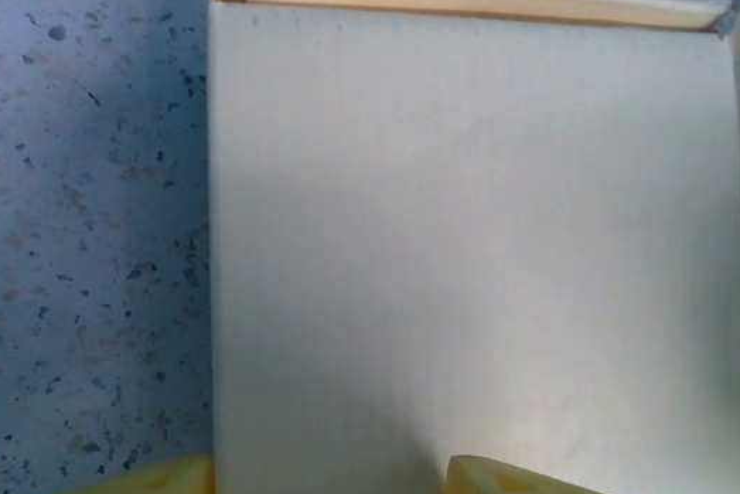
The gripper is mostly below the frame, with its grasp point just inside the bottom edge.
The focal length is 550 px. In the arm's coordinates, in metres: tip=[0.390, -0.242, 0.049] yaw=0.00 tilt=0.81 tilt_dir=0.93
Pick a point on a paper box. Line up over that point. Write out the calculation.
Paper box: at (495, 186)
Going straight down, the gripper lands at: (331, 483)
Gap right in the picture ≈ 0.025 m
Gap up in the picture ≈ 0.053 m
Picture right, in the arm's axes = (cos(yaw), sin(yaw)) = (cos(0.00), sin(0.00)) = (1.000, 0.000)
Picture up, in the arm's axes = (-sin(yaw), cos(yaw)) = (0.000, 1.000)
Move = gap right * picture right + gap up * picture up = 0.025 * (1.000, 0.000) + 0.053 * (0.000, 1.000) = (0.025, 0.053) m
Goal = tip + move = (0.390, -0.242) + (0.025, 0.053) = (0.415, -0.189) m
Distance to move = sqrt(0.025^2 + 0.053^2) = 0.059 m
Lined up before the move (within 0.02 m)? 0.059 >= 0.02, so no
